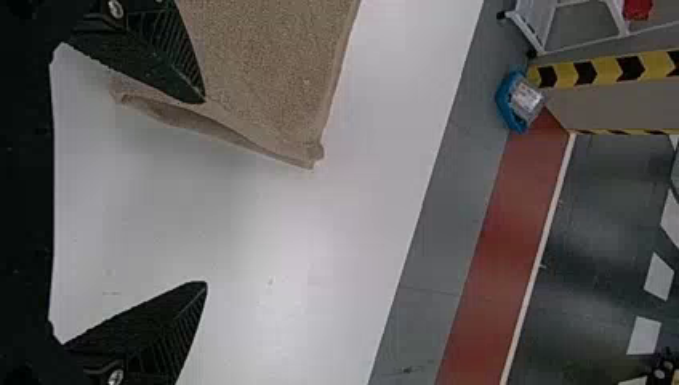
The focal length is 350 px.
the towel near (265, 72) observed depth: 0.258 m
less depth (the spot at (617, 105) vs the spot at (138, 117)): the spot at (138, 117)
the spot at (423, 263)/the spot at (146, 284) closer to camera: the spot at (146, 284)
